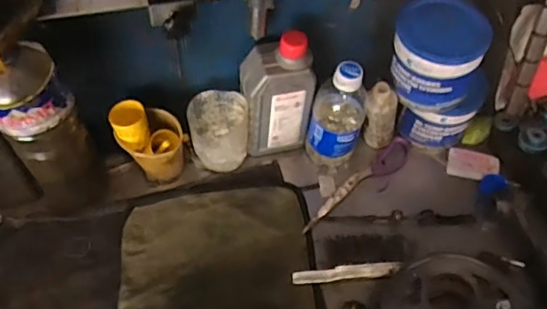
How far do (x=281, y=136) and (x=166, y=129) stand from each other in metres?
0.145

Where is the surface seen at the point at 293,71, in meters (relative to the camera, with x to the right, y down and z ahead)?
(0.022, -0.092, 0.593)

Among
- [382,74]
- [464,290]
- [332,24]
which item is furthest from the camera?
[382,74]

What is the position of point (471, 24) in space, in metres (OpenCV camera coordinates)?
(0.216, -0.141, 0.583)

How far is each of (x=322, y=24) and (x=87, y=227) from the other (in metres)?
0.368

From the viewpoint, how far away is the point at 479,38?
0.578 m

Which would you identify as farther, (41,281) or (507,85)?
(507,85)

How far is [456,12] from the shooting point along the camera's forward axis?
586mm

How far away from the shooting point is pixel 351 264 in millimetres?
623

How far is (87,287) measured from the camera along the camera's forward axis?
601mm

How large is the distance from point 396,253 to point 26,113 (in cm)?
42.4

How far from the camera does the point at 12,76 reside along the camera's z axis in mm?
469

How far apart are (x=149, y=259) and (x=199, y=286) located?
0.069 metres

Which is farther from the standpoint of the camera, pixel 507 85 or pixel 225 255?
pixel 507 85

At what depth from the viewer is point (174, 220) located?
0.637 metres

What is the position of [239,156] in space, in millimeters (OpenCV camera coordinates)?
(-43, 2, 666)

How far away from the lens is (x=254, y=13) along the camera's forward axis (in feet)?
1.825

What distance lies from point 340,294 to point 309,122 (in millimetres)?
212

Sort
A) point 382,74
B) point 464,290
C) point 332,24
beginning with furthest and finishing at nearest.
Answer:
1. point 382,74
2. point 332,24
3. point 464,290

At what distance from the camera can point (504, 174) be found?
70.9 centimetres

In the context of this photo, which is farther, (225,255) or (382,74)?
(382,74)

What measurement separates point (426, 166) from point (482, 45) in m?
0.208

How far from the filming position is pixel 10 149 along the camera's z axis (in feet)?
1.821
